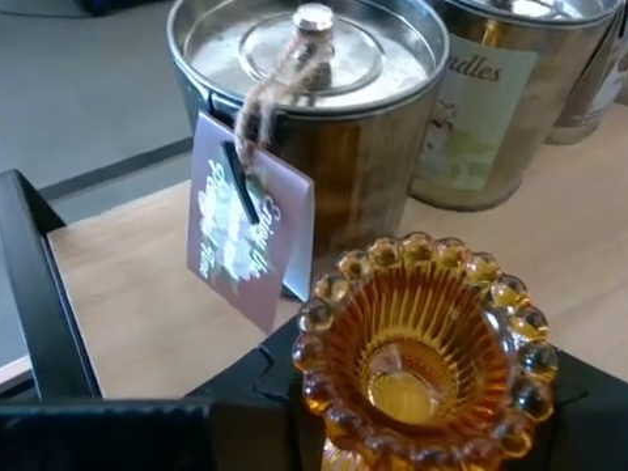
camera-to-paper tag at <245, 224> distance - 0.11 meters
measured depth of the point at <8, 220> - 0.14 meters
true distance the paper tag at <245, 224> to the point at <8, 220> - 0.09 meters
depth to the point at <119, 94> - 1.78 meters
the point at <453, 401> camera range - 0.07 meters
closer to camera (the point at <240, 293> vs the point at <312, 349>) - the point at <312, 349>
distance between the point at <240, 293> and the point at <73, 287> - 0.09 meters
